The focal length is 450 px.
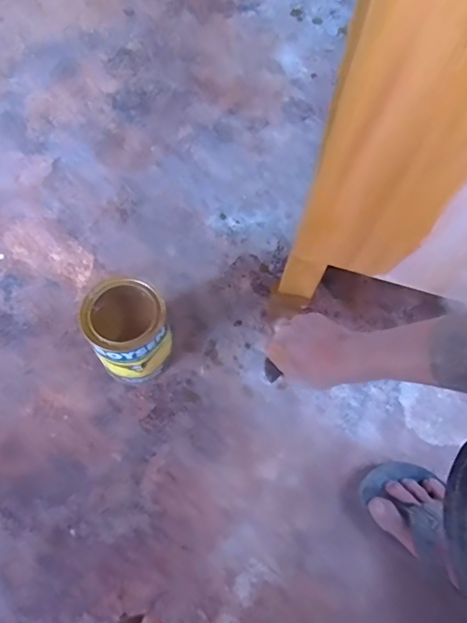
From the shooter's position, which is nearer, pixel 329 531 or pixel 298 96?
pixel 329 531

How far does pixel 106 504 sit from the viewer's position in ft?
1.955

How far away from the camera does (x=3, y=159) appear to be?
2.817 ft

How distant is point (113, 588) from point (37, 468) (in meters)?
0.182

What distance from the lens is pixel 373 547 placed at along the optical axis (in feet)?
1.931

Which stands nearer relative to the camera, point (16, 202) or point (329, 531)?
point (329, 531)

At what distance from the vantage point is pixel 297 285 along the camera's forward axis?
693 mm

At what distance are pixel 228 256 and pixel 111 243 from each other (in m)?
0.200

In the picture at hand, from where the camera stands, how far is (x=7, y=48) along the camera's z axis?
1009 mm

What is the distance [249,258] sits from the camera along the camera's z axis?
30.68 inches

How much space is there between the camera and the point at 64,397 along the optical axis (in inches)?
25.89

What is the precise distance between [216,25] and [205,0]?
0.320 ft

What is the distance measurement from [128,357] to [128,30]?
87.1 cm

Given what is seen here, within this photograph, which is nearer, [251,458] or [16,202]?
[251,458]

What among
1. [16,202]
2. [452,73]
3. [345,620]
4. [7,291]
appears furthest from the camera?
[16,202]

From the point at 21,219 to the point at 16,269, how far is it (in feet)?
0.342

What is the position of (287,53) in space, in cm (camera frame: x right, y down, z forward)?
(12.6, -59.4, 104.7)

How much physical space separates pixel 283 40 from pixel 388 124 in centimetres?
80.9

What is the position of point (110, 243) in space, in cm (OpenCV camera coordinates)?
(-20.9, -11.6, 77.1)

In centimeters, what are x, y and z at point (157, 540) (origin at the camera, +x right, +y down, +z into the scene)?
(-9.8, 29.4, 58.3)

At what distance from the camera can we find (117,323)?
0.615 metres

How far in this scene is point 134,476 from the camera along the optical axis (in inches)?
24.11

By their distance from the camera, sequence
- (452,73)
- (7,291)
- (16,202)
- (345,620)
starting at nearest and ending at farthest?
(452,73) → (345,620) → (7,291) → (16,202)
